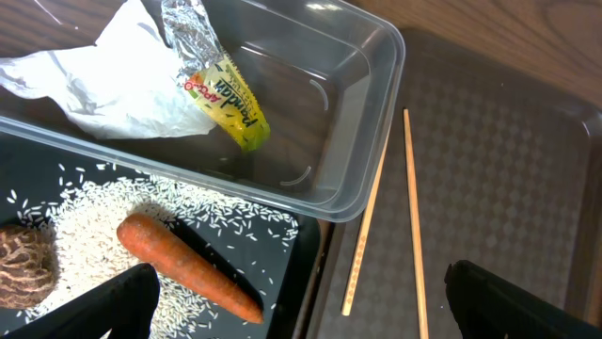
**Using depth, how far is the crumpled white napkin seen at (85, 85) from the small orange carrot seen at (188, 268)?**
Estimated: 6.2 inches.

**Give me the depth of the crumpled white napkin seen at (85, 85).**
Depth: 9.0 inches.

**distance from camera to the green-yellow snack wrapper seen at (226, 99)?**
Close to 9.3 inches.

**Distance of the small orange carrot seen at (188, 268) from the lens?**
Maybe 9.0 inches.

**Quick one: depth of the loose white rice grains seen at (94, 212)?**
Around 9.3 inches.

**Estimate how far from the lens the spot at pixel (458, 21) is.**
About 12.7 inches.

